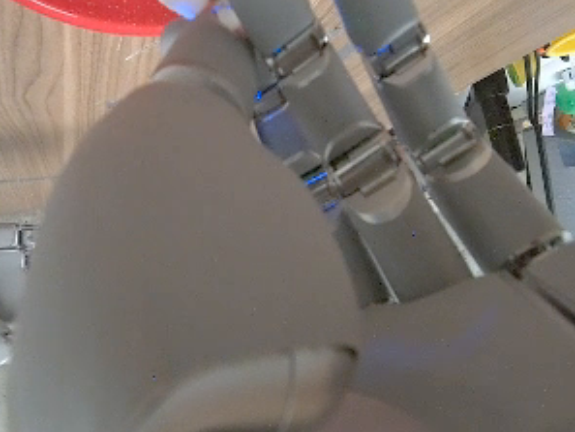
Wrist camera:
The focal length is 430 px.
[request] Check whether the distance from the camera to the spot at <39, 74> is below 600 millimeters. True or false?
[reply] True
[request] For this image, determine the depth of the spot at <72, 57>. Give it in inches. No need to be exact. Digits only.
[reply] 13
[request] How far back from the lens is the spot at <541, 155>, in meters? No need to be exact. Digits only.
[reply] 0.75
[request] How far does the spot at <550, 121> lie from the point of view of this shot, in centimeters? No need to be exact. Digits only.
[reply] 78
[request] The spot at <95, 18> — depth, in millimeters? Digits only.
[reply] 209
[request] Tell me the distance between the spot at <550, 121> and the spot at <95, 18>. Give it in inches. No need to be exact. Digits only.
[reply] 32
